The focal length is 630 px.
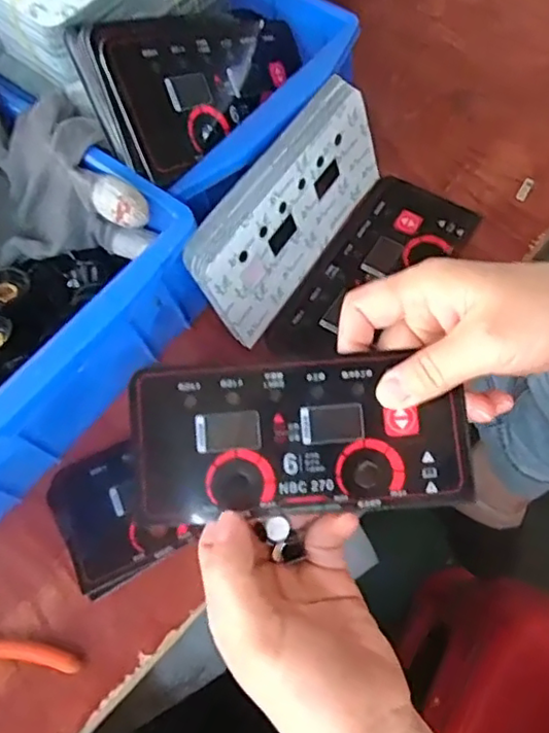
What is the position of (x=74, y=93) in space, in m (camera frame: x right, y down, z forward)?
(-0.110, -0.153, 0.365)

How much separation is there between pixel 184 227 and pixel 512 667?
396 millimetres

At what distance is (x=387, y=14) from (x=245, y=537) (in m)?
0.427

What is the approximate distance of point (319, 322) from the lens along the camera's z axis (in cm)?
38.6

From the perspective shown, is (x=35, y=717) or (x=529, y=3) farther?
(x=529, y=3)

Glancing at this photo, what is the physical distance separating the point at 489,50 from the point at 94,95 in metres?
0.293

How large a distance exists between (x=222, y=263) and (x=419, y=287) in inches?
4.58

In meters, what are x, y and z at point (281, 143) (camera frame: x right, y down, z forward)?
(0.005, -0.125, 0.354)

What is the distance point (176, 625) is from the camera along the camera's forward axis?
1.073ft

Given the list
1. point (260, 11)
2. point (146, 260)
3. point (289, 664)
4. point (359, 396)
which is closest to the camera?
point (289, 664)

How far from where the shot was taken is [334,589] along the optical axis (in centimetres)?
29.1

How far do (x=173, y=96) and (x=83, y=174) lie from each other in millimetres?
64

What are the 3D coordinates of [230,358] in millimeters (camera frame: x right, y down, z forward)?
(-26, -5, 383)

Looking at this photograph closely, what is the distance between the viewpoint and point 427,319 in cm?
28.0

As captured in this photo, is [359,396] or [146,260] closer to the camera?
[359,396]

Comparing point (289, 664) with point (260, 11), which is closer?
point (289, 664)

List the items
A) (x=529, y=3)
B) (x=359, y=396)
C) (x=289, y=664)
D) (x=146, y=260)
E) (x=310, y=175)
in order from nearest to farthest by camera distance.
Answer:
(x=289, y=664)
(x=359, y=396)
(x=146, y=260)
(x=310, y=175)
(x=529, y=3)

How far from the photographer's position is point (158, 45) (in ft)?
1.129

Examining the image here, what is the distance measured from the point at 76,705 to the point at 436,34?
50.2 centimetres

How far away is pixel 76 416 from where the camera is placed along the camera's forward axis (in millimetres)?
356

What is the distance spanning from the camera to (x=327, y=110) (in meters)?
0.360

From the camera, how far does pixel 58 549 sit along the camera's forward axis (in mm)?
354

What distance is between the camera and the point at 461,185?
16.33 inches
